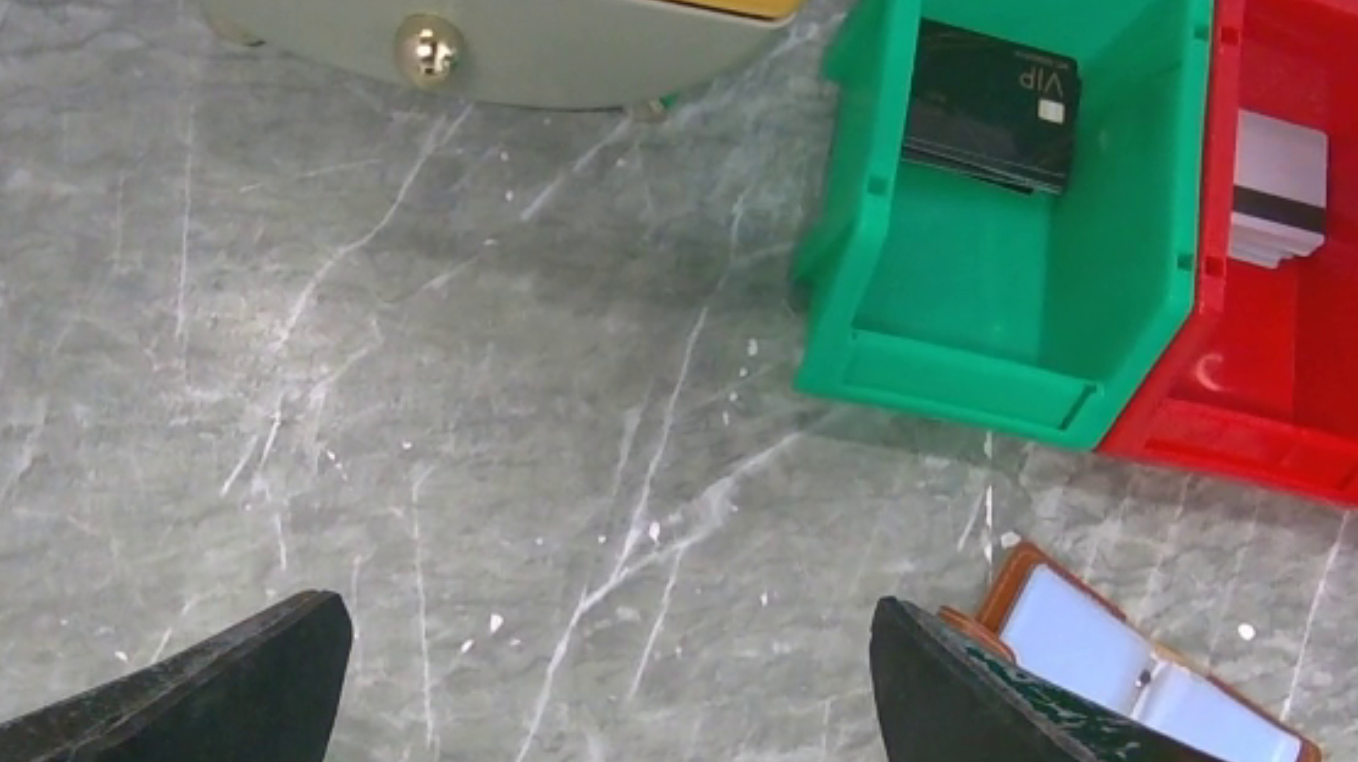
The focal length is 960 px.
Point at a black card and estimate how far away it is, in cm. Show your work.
Position in the image: (992, 103)
Endpoints: (975, 177), (1010, 42)
Apparent span = sqrt((1010 - 975)**2 + (177 - 42)**2) = 139 px
Real span ~ 6.0 cm
Distance from the camera = focal length * real span / apparent span = 960 * 6.0 / 139 = 41.4 cm
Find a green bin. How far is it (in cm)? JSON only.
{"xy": [970, 301], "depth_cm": 39.3}
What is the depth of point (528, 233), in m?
0.368
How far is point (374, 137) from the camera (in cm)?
36.3
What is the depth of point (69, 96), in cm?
34.6
